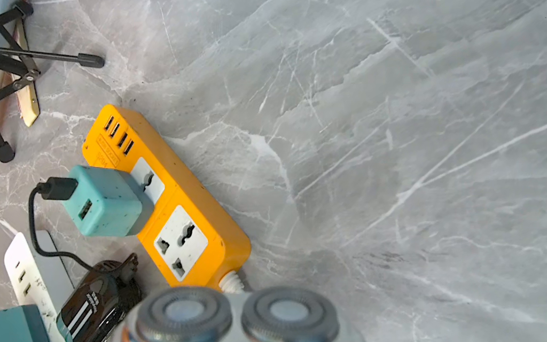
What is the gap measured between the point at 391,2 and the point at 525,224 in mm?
132

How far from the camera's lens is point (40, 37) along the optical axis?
15.09 inches

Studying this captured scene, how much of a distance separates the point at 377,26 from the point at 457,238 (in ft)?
0.395

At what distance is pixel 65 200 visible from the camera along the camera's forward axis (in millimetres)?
210

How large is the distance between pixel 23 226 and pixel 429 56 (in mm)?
401

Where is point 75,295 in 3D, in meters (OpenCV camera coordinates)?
(-0.155, 0.090, 0.269)

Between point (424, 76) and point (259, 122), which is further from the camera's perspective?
point (259, 122)

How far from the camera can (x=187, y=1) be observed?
0.291m

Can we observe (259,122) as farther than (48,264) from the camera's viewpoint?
No

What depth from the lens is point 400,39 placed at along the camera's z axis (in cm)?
21.6

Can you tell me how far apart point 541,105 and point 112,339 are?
0.676 feet

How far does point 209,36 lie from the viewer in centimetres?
27.7

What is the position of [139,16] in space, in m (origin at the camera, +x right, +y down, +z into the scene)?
(-0.124, -0.133, 0.314)

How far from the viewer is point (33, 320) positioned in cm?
28.4

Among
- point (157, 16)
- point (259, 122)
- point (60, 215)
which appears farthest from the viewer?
point (60, 215)

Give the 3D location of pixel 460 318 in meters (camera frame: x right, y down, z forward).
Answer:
(0.091, 0.068, 0.191)

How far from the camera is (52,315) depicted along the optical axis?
0.941 feet

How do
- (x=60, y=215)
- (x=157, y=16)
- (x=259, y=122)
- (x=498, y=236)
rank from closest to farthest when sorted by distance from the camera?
(x=498, y=236) → (x=259, y=122) → (x=157, y=16) → (x=60, y=215)

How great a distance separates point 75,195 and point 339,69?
0.587 ft

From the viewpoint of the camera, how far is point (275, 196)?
0.238 m

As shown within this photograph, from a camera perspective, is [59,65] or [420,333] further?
[59,65]

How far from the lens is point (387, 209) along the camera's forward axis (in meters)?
0.210

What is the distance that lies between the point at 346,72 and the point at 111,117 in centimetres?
18.2
